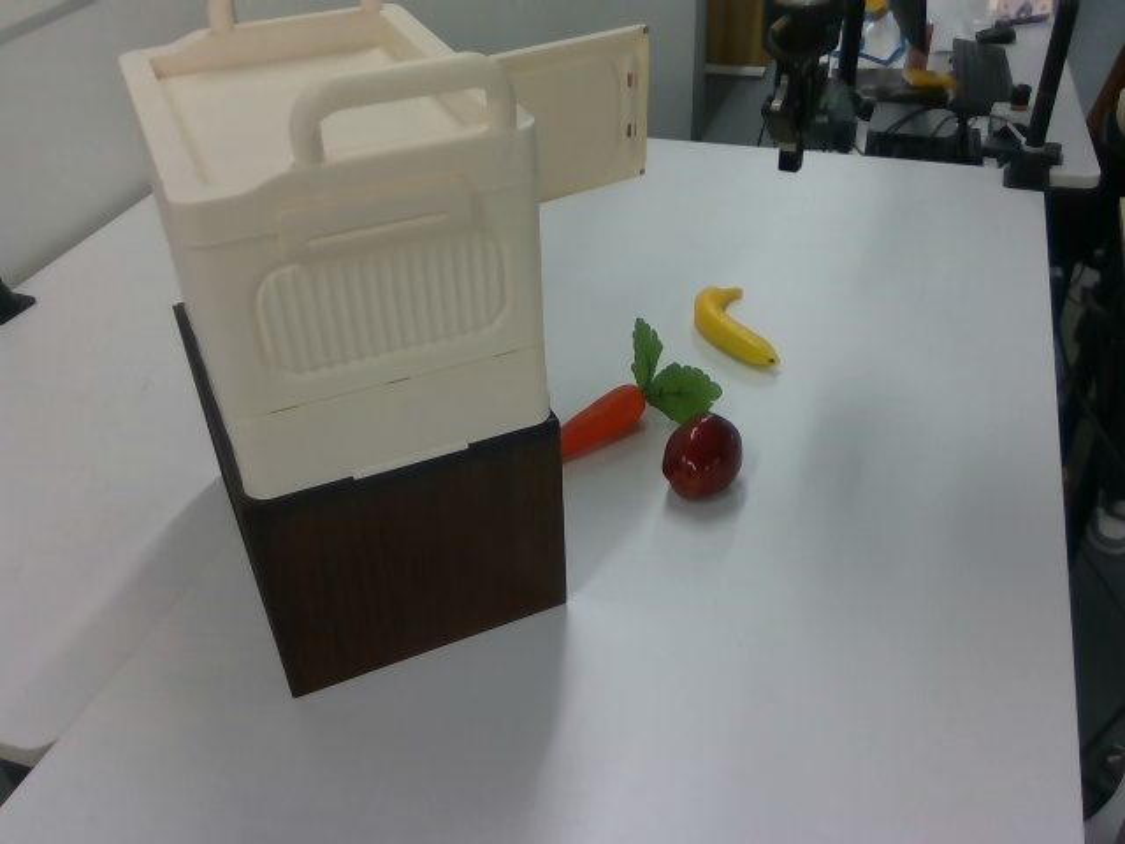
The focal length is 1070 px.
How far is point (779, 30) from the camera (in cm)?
101.4
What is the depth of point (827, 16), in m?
0.999
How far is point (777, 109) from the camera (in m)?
1.034
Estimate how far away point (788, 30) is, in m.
1.008
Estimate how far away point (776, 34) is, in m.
1.018
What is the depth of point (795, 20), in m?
1.001
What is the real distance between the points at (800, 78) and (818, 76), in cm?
3.2
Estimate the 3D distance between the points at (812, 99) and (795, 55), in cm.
7.2
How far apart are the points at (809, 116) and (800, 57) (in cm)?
9.2
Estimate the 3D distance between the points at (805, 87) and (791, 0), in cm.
8.8
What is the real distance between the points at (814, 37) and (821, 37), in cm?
0.7
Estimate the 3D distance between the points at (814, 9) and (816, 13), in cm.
1.0
